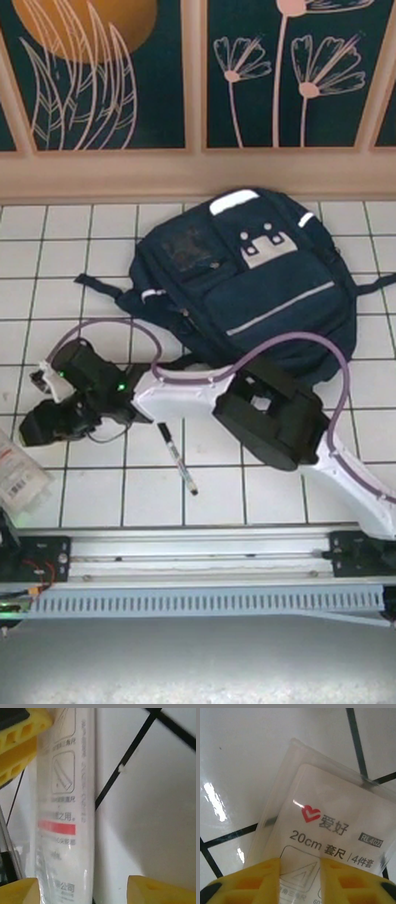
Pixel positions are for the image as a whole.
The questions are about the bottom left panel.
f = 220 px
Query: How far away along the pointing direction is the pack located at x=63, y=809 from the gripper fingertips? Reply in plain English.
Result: The approach depth from the fingertips to the pack located at x=63, y=809 is about 0.052 m.
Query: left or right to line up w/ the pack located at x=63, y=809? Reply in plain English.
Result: With respect to the fingers, the pack located at x=63, y=809 is located on the left.
